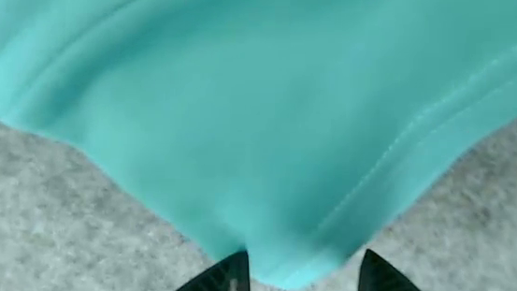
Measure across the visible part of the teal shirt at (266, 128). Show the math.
Physical span ≈ 13.5 cm
Endpoints: (19, 128), (497, 128)
Apparent span = 497 - 19 = 478 px
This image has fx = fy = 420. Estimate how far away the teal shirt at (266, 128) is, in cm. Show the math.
Depth = focal length × physical span / apparent span = 420 × 13.5 / 478 = 11.9 cm
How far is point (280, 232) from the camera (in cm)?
13.3
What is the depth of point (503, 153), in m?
0.122
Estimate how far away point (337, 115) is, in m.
0.119
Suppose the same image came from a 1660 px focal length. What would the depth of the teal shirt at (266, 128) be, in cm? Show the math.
Depth = focal length × physical span / apparent span = 1660 × 13.5 / 478 = 46.9 cm
